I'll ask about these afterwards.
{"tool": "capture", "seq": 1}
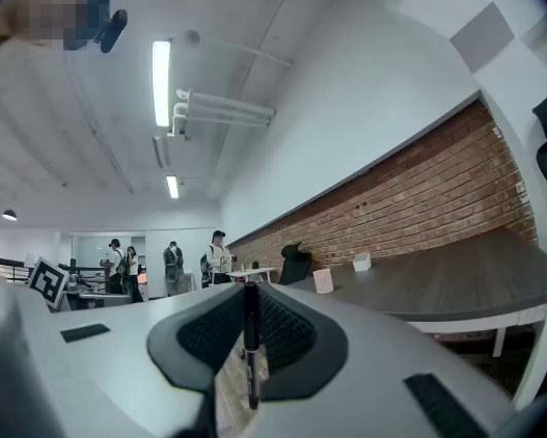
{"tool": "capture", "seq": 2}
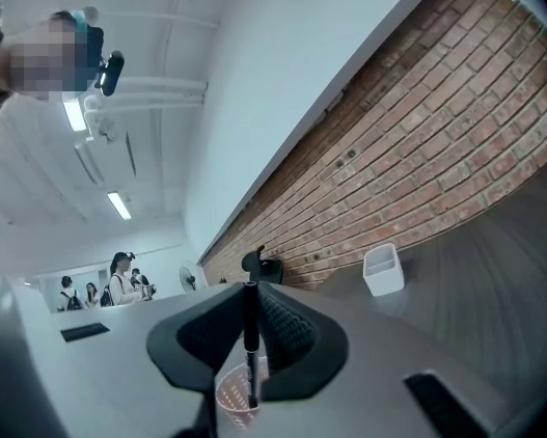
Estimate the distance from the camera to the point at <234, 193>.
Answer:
127 centimeters.
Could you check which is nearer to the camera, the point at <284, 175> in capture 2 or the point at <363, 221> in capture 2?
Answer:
The point at <363, 221> in capture 2.
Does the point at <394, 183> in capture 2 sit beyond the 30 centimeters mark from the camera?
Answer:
Yes.
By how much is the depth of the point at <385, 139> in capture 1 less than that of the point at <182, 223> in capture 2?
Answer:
343 centimeters.
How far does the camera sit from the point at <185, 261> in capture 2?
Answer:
399 centimeters.
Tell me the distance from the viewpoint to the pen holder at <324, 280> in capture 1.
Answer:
73 centimeters.
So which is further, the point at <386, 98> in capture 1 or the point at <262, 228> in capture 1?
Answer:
The point at <262, 228> in capture 1.
